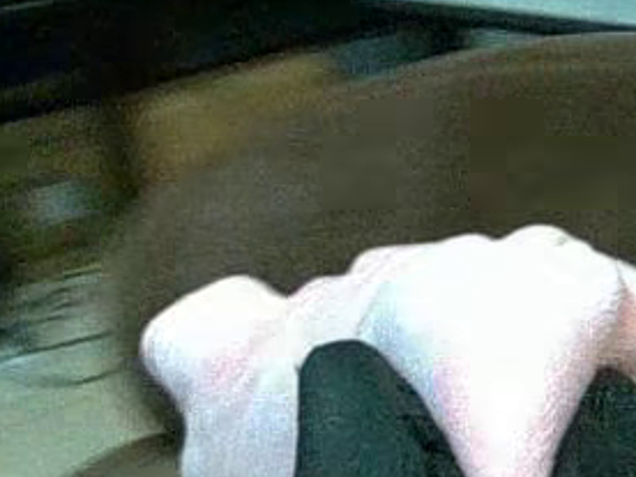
Prompt: Please report the distance between the lens and the spot at pixel x=478, y=12. Roughly is fine.
Response: Depth: 1.04 m.

Prompt: Please report the distance between the lens and the spot at pixel x=305, y=173. Roughly is fine.
Response: Depth: 0.88 m.

Prompt: Please report the distance between the lens and the spot at pixel x=337, y=286. Roughly is fine.
Response: Depth: 0.12 m.

Prompt: Please report the distance between the lens and the spot at pixel x=263, y=173. Roughly is fine.
Response: Depth: 0.89 m.

Prompt: Please report the distance between the lens and the spot at pixel x=203, y=376. Roughly is fine.
Response: Depth: 0.14 m.

Prompt: Please report the distance between the lens and the spot at pixel x=478, y=448. Roughly is fine.
Response: Depth: 0.07 m.

Prompt: How far back from the lens is the spot at pixel x=448, y=443? Roughly is fine.
Response: It's about 0.07 m away.

